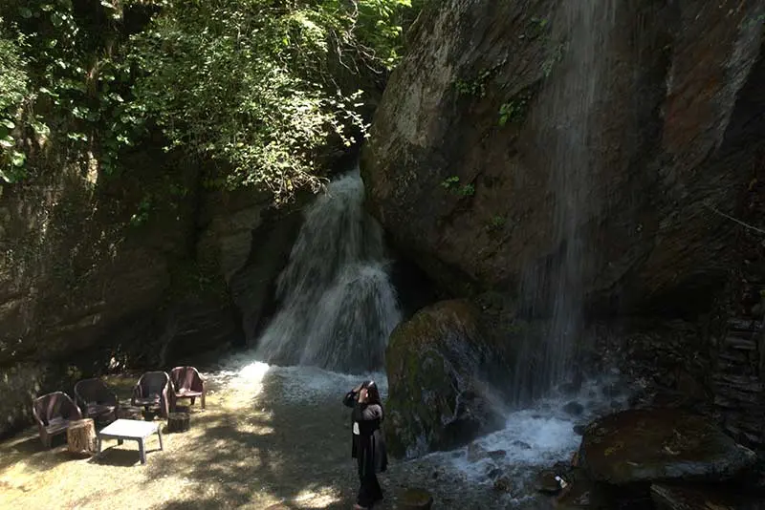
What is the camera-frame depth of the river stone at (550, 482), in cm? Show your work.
Edge pixels: (536, 486), (562, 486)
Physical span parallel to the image plane ≈ 30.9 cm
Span in the image = 562 − 536 = 26 px
Focal length ≈ 530 px
Distance from the camera = focal length × physical span ÷ span in the image = 530 × 30.9 ÷ 26 = 629.9 cm
